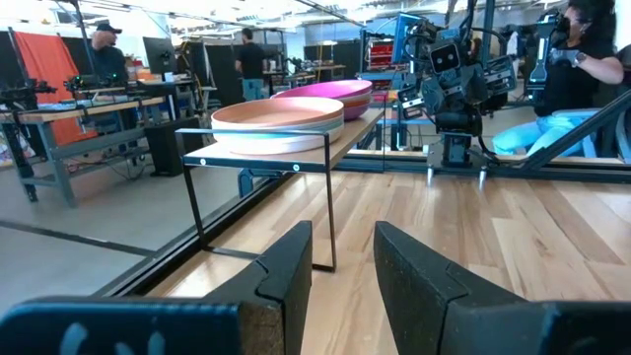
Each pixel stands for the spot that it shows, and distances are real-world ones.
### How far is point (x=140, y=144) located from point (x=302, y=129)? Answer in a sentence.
The distance is about 4.28 m.

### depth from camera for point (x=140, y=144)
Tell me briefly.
About 4.02 m from the camera.

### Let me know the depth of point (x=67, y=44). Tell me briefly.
3.29 m.

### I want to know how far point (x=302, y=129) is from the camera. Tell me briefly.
Maybe 0.38 m.

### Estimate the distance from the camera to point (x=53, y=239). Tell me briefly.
About 2.45 m.

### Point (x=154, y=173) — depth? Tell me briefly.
Looks like 3.93 m.

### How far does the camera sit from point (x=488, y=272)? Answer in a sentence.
I'd estimate 0.38 m.

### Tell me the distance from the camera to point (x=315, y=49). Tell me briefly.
Roughly 4.42 m from the viewpoint.

